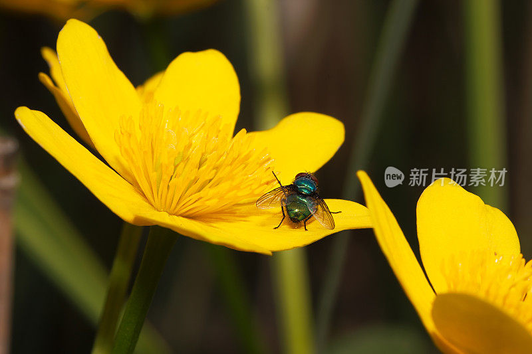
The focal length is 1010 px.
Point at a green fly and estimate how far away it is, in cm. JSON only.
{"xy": [298, 201], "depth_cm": 12.2}
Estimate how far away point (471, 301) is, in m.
0.10
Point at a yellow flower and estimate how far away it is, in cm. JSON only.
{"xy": [183, 147], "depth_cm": 11.8}
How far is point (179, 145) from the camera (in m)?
0.12
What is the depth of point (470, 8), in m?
0.17
